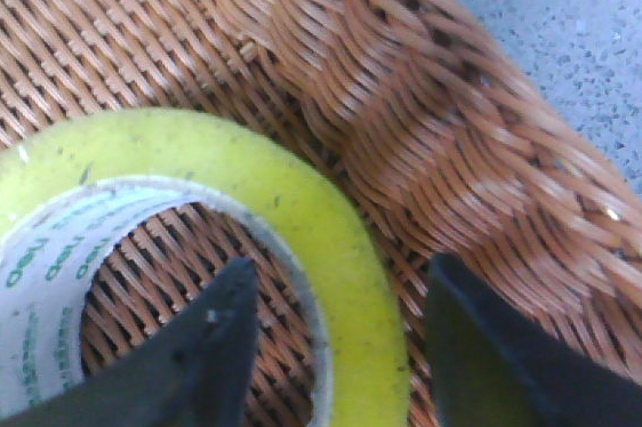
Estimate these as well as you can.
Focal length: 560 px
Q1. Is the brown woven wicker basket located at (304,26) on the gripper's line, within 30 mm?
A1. Nope

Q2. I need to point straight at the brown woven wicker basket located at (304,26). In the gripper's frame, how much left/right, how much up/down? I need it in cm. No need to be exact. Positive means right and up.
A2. -1, 5

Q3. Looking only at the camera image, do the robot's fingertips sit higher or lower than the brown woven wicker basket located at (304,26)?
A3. Lower

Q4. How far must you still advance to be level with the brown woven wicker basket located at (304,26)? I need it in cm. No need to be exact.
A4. 5

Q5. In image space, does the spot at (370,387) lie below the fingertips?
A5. Yep

